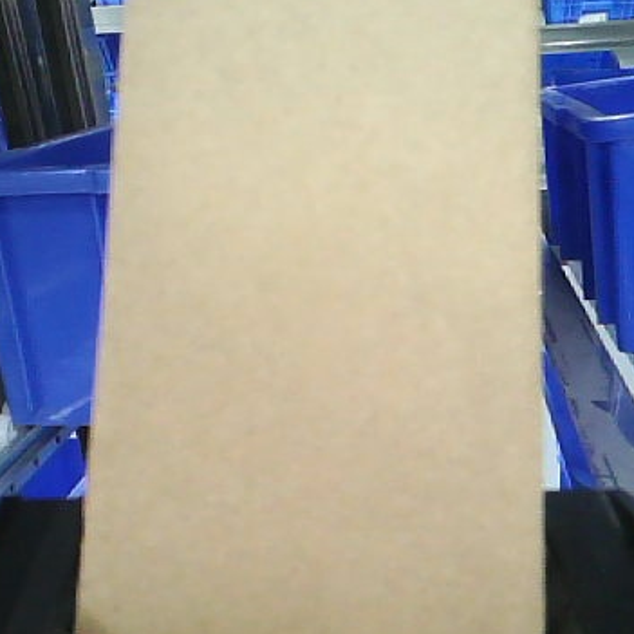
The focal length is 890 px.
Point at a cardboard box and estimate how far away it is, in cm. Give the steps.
Pixel: (311, 320)
Edge pixels: (102, 337), (540, 337)
Apparent span = 540 - 102 = 438 px
Actual span ~ 4.4 cm
Depth = focal length * actual span / apparent span = 890 * 4.4 / 438 = 8.9 cm
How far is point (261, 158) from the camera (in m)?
0.092
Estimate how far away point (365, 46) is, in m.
0.092
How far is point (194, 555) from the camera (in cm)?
9.0
